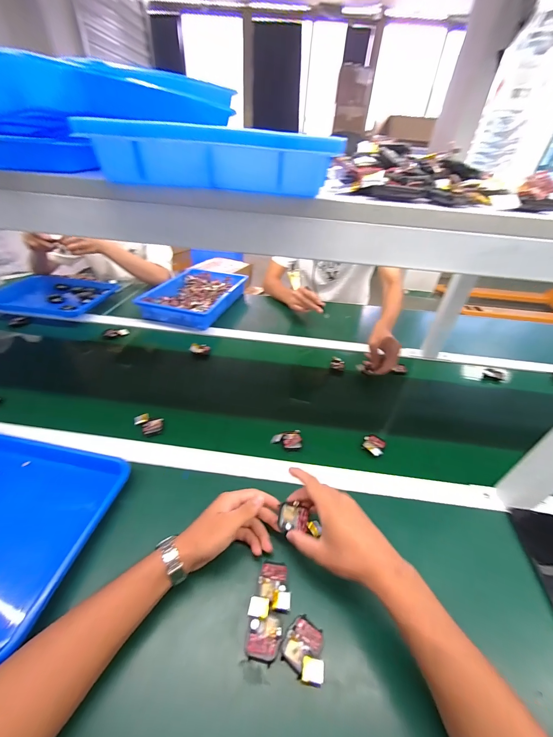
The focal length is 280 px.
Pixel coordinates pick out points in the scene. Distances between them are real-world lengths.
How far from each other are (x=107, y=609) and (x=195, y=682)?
0.397 feet

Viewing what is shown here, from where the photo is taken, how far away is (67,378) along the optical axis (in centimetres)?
130.9

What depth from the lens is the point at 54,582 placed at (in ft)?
1.088

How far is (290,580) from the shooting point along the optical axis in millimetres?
367

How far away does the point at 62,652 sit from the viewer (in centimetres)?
26.8

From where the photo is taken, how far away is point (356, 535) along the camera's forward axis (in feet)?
1.025

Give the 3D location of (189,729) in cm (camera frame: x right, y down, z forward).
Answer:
(-8.5, 35.0, 27.2)

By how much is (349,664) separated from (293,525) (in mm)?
147

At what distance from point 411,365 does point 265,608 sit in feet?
2.495

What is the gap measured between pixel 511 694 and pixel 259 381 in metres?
0.705

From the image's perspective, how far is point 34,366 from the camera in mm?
1196

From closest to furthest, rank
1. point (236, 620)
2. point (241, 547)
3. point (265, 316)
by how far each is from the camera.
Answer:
point (236, 620), point (241, 547), point (265, 316)

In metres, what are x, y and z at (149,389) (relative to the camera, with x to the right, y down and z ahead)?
(-0.513, 0.083, 1.133)

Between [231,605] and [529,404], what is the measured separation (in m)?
0.713

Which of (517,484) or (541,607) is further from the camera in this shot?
(517,484)

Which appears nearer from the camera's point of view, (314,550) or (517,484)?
(314,550)

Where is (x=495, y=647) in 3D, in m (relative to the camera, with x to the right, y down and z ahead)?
(0.280, 0.357, 0.357)

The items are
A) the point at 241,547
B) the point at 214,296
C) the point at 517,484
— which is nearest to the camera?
the point at 241,547

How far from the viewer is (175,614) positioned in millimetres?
335

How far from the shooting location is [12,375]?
1.128 m

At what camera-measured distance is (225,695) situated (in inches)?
11.47

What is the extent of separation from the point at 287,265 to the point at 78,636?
1.089 metres

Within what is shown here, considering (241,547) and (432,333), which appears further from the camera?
(432,333)
